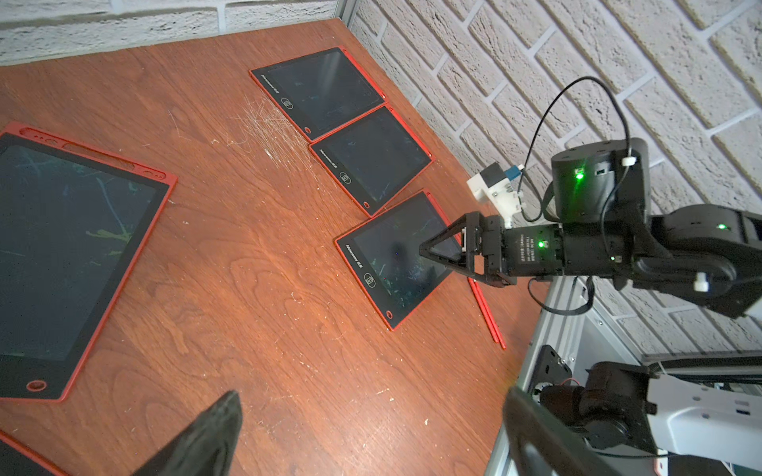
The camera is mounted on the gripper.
Align with the writing tablet at (398, 278): left or right?
=> right
The writing tablet at (398, 278): still ahead of the fingertips after they advance 50 cm in the direction they face?
=> no
